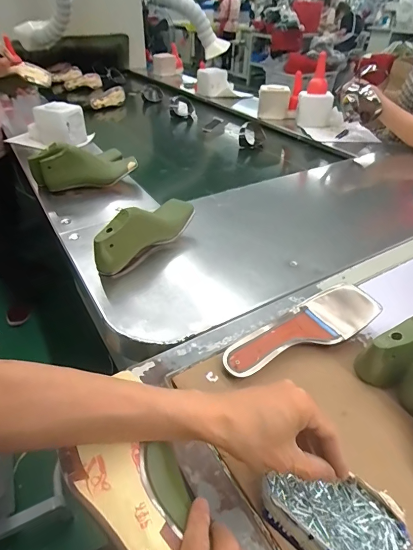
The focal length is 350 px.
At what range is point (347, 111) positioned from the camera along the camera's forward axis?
52.03 inches

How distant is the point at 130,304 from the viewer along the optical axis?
0.588m

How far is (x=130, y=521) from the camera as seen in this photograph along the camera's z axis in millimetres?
276

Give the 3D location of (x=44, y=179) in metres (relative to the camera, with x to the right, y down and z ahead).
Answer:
(-0.396, -0.234, 0.865)

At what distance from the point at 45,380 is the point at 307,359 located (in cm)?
32.9

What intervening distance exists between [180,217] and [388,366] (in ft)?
1.478

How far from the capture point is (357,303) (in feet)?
1.668

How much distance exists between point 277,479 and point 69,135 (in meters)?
1.145

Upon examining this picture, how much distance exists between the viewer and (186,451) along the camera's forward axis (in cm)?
38.3

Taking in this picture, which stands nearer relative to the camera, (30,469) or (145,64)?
(30,469)

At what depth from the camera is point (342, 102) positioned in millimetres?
1291

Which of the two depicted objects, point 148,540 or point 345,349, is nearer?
point 148,540

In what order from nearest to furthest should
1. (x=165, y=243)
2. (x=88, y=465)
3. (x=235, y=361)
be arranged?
1. (x=88, y=465)
2. (x=235, y=361)
3. (x=165, y=243)

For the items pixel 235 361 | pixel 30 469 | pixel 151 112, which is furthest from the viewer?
pixel 151 112

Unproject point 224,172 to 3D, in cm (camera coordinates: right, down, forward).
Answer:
(5.9, -34.6, 118.9)

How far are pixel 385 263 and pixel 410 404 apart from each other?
331 millimetres

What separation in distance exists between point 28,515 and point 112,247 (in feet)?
2.420

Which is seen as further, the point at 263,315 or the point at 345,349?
the point at 263,315

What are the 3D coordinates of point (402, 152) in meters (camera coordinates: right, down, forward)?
(0.738, -0.462, 1.331)

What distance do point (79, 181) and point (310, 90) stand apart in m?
0.996

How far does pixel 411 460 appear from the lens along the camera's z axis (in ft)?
1.252

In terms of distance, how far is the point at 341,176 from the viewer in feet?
4.634

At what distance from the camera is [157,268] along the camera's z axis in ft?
2.237
